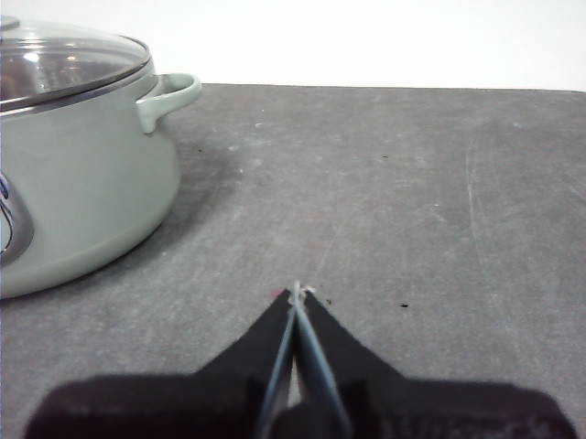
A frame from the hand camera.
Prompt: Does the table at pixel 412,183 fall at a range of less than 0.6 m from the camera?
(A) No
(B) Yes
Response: (B) Yes

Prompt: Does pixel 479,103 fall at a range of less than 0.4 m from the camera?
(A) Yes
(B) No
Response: (B) No

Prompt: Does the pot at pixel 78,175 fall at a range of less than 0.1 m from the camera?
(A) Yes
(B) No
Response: (B) No

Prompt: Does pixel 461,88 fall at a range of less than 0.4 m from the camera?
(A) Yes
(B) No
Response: (B) No

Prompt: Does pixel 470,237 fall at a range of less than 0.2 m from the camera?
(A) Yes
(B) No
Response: (B) No

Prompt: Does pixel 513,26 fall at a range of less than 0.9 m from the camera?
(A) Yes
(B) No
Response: (A) Yes

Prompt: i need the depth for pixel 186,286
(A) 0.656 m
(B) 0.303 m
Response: (B) 0.303 m

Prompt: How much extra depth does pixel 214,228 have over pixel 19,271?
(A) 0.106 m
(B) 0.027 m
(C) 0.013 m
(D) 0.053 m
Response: (A) 0.106 m

